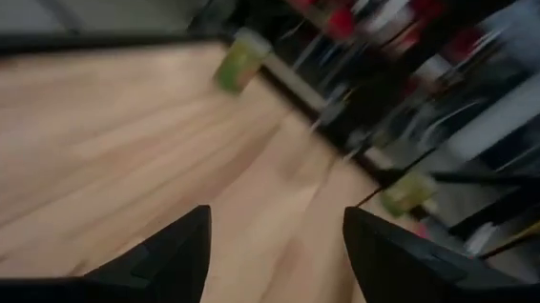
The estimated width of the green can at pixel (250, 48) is 64 millimetres.
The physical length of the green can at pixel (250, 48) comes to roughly 123 millimetres.
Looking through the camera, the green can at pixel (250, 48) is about 562 millimetres away.
